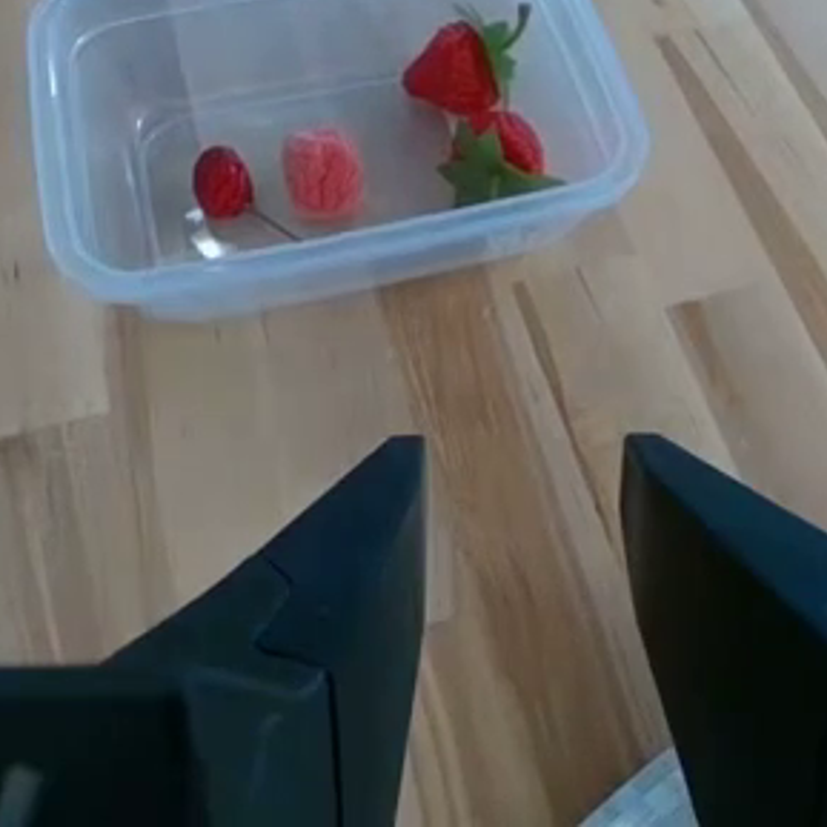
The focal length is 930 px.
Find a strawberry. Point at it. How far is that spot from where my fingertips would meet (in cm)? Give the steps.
Where the fingertips would meet: pixel (531, 478), depth ≈ 10.9 cm
Strawberry: pixel (462, 72), depth ≈ 33.0 cm
Forward = object depth - fingertip depth = 33.0 - 10.9 = 22.1 cm
Right of the fingertips ≈ -0.3 cm
Down from the fingertips ≈ -10.6 cm
Straight-line distance = √(forward² + right² + down²) = √(22.1² + (-0.3)² + (-10.6)²) = 24.5 cm
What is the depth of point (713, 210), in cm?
33.0
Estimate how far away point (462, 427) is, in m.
0.285
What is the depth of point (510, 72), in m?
0.345
